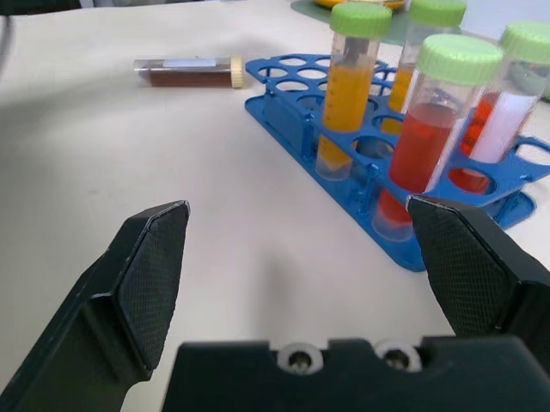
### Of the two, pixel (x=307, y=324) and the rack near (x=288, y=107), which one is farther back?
That's the rack near (x=288, y=107).

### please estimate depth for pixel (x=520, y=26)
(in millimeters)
It's 171 millimeters away.

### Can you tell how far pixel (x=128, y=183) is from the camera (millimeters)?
Estimated at 243 millimeters.

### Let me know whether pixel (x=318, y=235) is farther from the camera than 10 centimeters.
yes

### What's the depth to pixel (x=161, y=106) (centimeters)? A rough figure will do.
The camera is 33 centimeters from pixel (x=161, y=106).

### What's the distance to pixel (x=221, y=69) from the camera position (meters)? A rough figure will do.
Depth: 0.36 meters.

